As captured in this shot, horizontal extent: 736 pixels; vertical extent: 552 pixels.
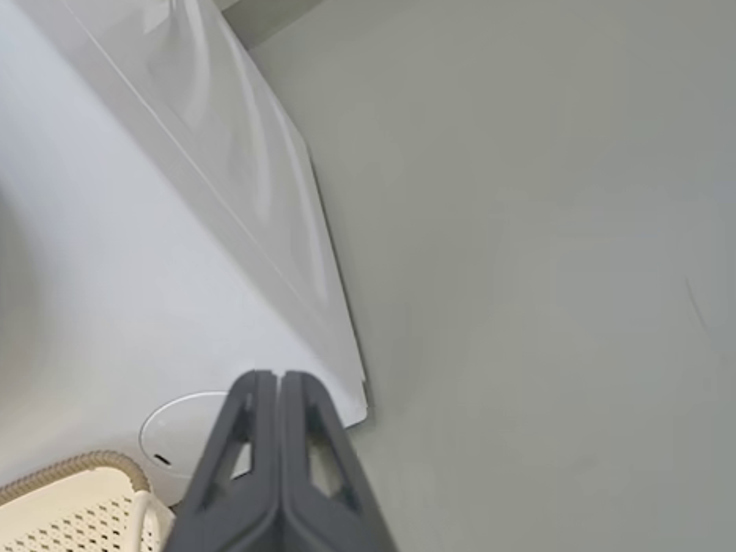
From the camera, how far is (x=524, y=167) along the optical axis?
68.3 centimetres

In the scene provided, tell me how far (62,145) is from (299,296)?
7.72 inches

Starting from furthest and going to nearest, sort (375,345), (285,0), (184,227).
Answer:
(285,0) → (375,345) → (184,227)

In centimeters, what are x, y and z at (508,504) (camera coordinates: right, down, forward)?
(8.6, 14.1, 49.4)

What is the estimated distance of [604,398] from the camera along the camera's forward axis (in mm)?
511

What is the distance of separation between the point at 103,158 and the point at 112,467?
230mm

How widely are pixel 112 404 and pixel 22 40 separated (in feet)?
0.86

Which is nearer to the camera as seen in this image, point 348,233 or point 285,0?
point 348,233

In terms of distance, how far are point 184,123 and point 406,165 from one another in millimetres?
336

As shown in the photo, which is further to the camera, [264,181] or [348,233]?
[348,233]

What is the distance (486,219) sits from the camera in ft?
2.17

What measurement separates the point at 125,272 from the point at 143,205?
50 millimetres

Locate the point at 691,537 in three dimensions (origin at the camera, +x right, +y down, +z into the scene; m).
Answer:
(0.170, 0.139, 0.436)

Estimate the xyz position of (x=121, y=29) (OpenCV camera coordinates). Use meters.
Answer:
(-0.143, -0.144, 0.430)

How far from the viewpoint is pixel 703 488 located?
17.71 inches

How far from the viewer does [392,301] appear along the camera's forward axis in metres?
0.65

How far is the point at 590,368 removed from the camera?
0.53 metres

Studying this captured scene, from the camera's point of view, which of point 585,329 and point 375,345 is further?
point 375,345

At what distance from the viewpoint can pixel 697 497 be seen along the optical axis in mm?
448

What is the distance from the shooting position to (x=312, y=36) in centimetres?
103.2

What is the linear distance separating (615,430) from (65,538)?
0.40 metres

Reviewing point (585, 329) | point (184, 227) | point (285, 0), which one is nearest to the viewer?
point (184, 227)

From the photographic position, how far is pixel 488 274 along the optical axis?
623 mm
